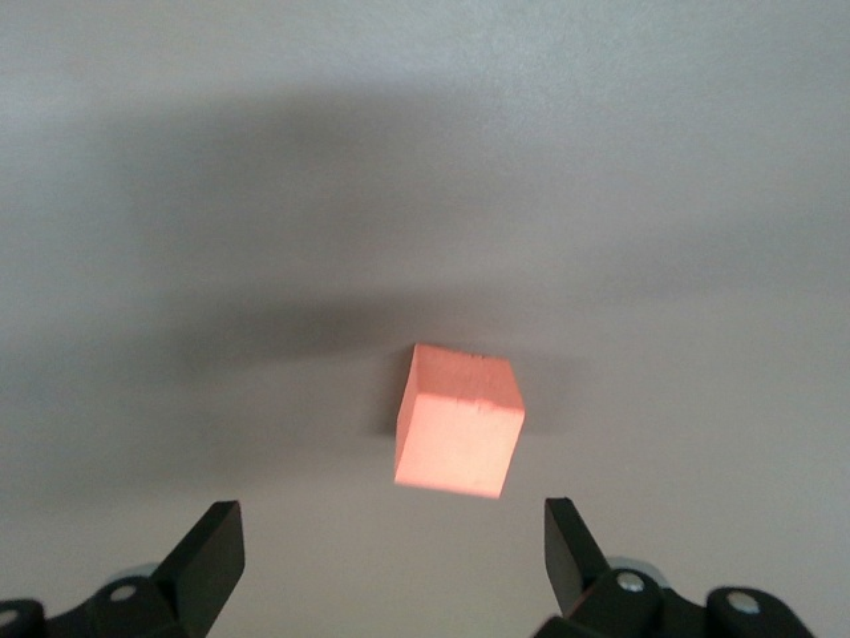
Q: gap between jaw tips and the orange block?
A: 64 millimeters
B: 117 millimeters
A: B
